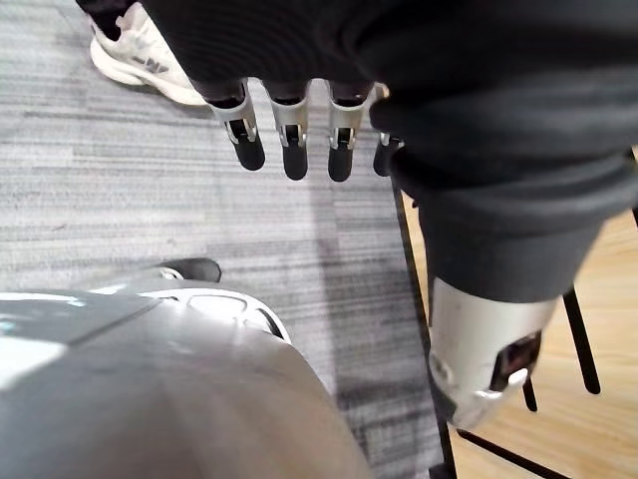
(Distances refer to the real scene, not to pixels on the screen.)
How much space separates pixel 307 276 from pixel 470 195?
819 mm

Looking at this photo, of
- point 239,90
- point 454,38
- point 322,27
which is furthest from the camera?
point 239,90

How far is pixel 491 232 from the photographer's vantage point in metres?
0.060

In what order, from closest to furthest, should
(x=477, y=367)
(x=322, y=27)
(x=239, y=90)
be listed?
(x=322, y=27) < (x=477, y=367) < (x=239, y=90)

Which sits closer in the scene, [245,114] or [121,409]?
[121,409]

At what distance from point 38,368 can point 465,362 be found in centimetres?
15.6

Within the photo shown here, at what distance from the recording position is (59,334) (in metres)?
0.146

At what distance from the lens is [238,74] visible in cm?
9.1

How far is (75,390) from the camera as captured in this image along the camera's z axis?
10.8 cm

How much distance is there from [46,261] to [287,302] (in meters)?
0.525

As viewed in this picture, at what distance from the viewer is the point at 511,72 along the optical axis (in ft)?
0.145

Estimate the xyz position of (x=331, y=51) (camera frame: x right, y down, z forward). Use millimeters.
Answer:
(1, -47, 72)

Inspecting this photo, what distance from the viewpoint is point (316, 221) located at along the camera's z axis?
3.068 ft

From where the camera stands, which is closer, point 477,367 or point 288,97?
point 477,367

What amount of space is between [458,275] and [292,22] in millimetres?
70

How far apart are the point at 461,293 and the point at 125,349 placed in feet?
0.491

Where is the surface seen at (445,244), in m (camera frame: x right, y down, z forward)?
(0.028, -0.001, 0.071)

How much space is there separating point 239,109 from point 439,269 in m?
0.126

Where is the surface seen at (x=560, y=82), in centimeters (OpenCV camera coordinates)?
(3.6, -2.6, 4.7)

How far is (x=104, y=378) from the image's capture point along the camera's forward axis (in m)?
0.118

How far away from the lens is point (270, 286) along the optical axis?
2.663 ft

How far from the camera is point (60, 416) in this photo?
9.8 cm

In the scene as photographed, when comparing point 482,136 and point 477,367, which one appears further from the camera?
point 477,367
